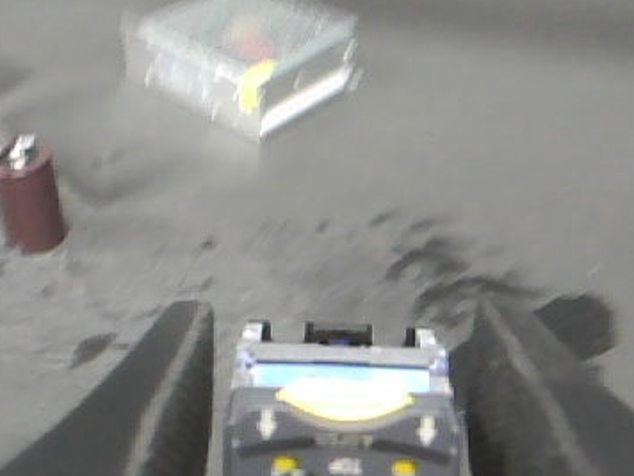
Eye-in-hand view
- Ranking the spot at pixel x=561, y=13 and the spot at pixel x=195, y=298 by distance from the camera, which comes out farther?
- The spot at pixel x=561, y=13
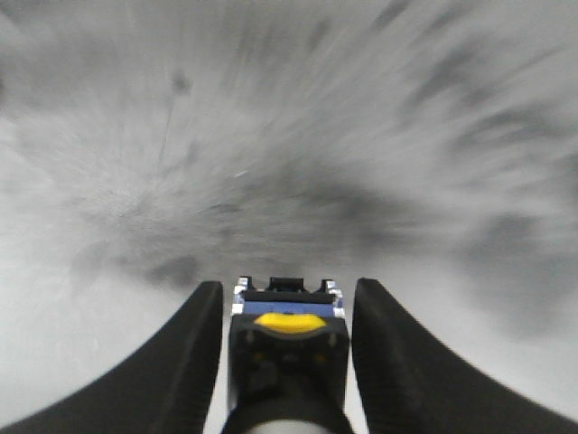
- Ranking the spot at pixel x=57, y=191 and the spot at pixel x=366, y=315 by distance from the camera, which comes out farther?
- The spot at pixel x=57, y=191
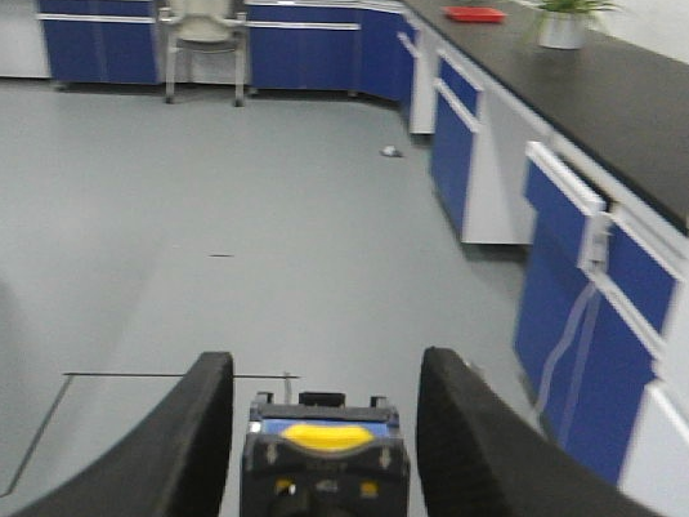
- Ranking the spot at pixel x=41, y=273 and the spot at pixel x=434, y=14 by distance from the camera, which comes out farther?
- The spot at pixel x=434, y=14
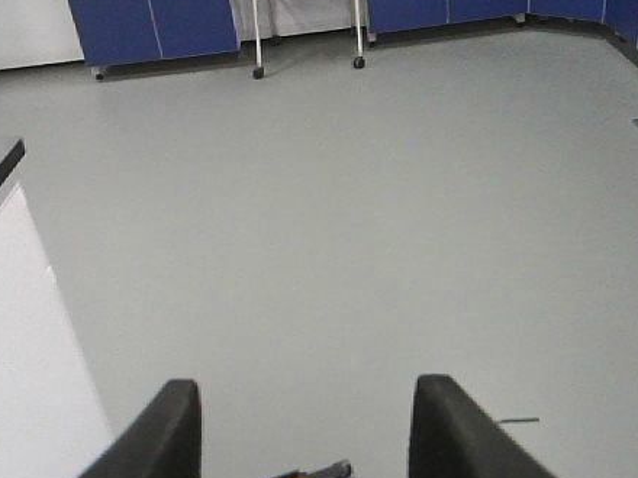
- Ranking the spot at pixel x=228, y=260 and the spot at pixel x=528, y=359 by distance from the camera, which comes out farther?
- The spot at pixel x=228, y=260
